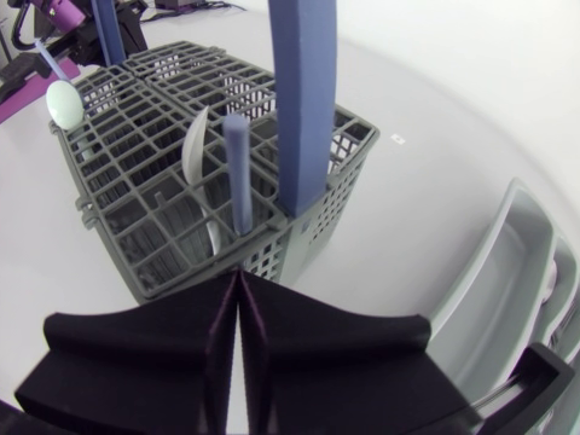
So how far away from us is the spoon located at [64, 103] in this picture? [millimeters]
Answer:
about 120 mm
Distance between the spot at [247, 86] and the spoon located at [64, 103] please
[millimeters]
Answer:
about 125 mm
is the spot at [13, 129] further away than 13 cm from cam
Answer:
yes
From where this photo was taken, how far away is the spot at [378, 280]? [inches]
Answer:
about 8.9 in
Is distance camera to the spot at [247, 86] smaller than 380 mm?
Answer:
yes
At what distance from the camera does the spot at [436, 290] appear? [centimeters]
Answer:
about 22.4 cm
